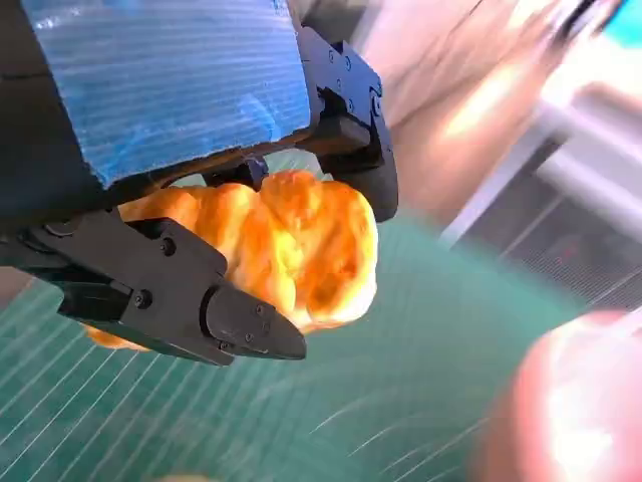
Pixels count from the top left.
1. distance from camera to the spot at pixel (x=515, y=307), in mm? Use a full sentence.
The camera sees the spot at pixel (x=515, y=307) at a depth of 356 millimetres.
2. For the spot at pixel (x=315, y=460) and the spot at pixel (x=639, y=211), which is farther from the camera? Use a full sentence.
Checking the spot at pixel (x=315, y=460) against the spot at pixel (x=639, y=211), the farther from the camera turns out to be the spot at pixel (x=639, y=211).
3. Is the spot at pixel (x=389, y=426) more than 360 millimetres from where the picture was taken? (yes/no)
No.
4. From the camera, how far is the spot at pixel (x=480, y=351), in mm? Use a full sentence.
From where the picture was taken, the spot at pixel (x=480, y=351) is about 301 millimetres away.
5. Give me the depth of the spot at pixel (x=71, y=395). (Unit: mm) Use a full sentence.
In this image, the depth of the spot at pixel (x=71, y=395) is roughly 182 millimetres.
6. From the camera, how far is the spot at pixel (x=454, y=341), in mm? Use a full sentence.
Relative to the camera, the spot at pixel (x=454, y=341) sits at a depth of 298 millimetres.
